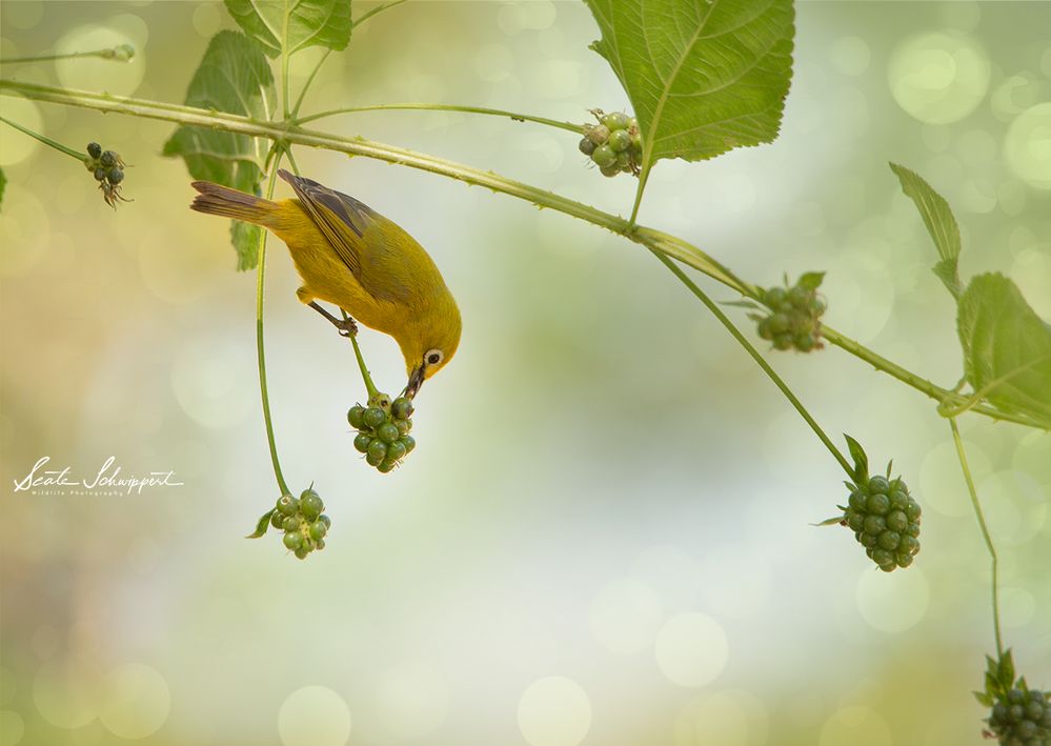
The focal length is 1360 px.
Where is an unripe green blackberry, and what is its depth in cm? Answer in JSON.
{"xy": [884, 521], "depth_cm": 39.7}
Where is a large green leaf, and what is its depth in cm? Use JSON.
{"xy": [221, 150], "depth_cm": 46.5}
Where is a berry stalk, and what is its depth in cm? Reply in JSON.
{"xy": [983, 528], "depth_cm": 41.5}
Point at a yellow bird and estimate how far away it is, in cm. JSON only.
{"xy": [355, 266], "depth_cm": 51.1}
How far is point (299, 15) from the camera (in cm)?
43.5
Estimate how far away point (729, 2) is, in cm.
37.0
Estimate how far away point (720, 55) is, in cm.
37.8
